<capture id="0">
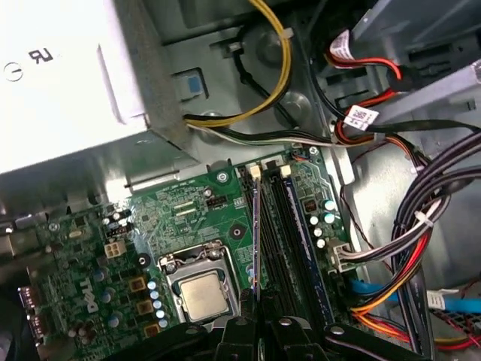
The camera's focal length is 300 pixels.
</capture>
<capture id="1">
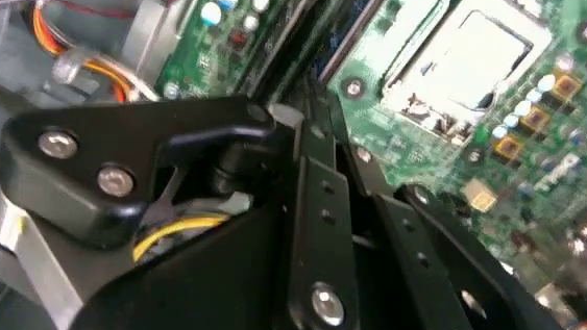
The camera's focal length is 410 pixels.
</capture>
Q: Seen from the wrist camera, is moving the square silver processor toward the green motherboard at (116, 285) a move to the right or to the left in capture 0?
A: left
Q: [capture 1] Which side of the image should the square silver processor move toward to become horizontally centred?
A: left
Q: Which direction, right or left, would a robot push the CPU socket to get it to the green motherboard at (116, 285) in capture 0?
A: left
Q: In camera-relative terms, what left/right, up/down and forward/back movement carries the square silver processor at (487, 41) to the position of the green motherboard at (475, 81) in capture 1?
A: left: 1 mm, down: 17 mm, forward: 9 mm
